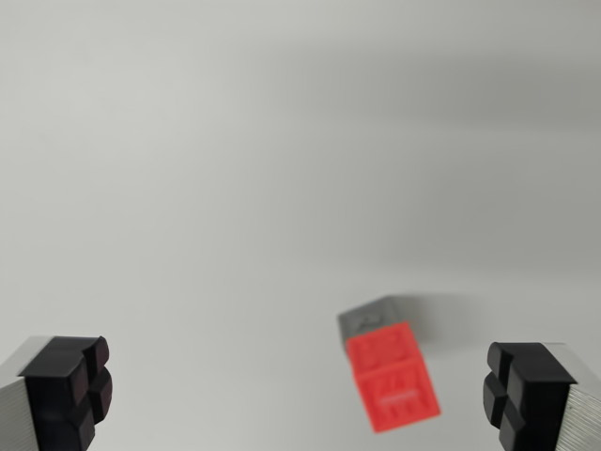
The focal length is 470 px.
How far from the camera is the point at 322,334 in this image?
0.465m

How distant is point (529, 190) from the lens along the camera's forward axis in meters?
0.423

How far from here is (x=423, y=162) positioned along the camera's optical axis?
1.357ft

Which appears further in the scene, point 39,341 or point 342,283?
point 342,283

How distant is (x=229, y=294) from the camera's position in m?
0.449

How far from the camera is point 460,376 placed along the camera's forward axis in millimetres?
482

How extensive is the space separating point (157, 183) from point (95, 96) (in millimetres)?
85

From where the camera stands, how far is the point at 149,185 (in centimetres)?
41.6

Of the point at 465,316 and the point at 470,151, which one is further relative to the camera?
the point at 465,316

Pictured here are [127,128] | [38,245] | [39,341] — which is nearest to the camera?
[39,341]

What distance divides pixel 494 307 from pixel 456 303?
37mm

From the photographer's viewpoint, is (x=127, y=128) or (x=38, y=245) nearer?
(x=127, y=128)

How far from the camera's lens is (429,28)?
1.249ft

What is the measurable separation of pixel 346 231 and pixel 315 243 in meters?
0.030

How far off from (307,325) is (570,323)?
25.6 cm

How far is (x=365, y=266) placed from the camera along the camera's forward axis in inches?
17.43

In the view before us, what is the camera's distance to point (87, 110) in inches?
15.55

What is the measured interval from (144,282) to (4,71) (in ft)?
0.680

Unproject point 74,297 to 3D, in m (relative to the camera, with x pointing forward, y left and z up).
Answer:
(0.448, 0.218, -0.066)

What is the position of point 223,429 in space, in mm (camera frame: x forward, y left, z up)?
(498, 88, -211)

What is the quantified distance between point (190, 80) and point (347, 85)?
12.9 centimetres

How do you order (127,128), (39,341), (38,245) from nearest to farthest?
(39,341) < (127,128) < (38,245)

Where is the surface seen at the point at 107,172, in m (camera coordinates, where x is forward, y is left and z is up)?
(0.412, 0.173, 0.047)
